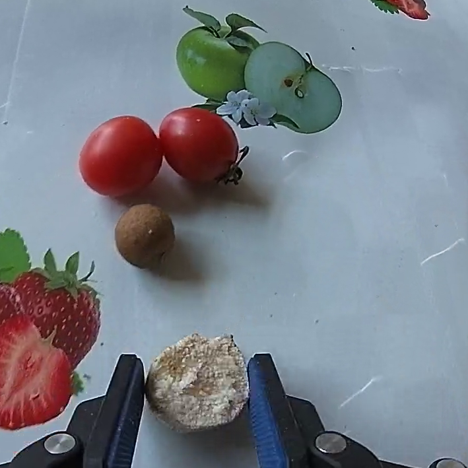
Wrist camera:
Query: What is the depth value of the brown longan-like ball in cm? Leave out the unit.
Result: 13.6
Query: What's the brown longan-like ball's width in cm? Leave out the unit.
Result: 2.2
